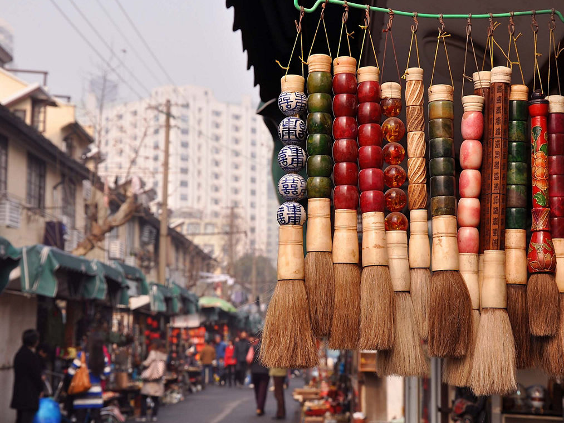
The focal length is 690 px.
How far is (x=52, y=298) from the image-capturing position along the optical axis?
572 inches

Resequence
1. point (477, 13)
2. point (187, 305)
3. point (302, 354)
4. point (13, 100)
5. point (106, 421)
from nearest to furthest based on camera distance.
point (302, 354) < point (477, 13) < point (106, 421) < point (13, 100) < point (187, 305)

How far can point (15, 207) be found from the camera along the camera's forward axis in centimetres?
1719

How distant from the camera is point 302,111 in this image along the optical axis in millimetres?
2483

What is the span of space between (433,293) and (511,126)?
66 cm

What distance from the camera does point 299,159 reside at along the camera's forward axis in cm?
244

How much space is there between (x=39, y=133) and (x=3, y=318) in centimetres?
781

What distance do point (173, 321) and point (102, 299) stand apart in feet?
44.7

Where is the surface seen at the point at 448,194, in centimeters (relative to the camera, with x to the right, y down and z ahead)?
(57, -6, 232)

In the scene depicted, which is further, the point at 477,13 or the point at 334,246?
the point at 477,13

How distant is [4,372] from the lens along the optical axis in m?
11.6

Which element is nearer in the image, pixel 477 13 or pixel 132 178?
pixel 477 13

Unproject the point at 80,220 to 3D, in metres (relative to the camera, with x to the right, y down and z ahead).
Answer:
(-6.71, 0.31, 23.31)

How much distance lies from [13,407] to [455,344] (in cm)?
943

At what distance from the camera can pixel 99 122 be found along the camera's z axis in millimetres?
20938

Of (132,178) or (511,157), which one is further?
(132,178)

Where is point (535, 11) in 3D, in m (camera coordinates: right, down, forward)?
(0.90, -0.71, 2.41)

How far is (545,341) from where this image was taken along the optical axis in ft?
7.47

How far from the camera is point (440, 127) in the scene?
236 centimetres

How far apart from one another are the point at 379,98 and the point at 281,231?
0.60 m

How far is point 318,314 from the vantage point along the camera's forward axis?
2.28 metres

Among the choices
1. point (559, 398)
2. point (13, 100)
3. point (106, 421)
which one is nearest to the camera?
point (559, 398)

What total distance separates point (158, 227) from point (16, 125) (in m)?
19.1
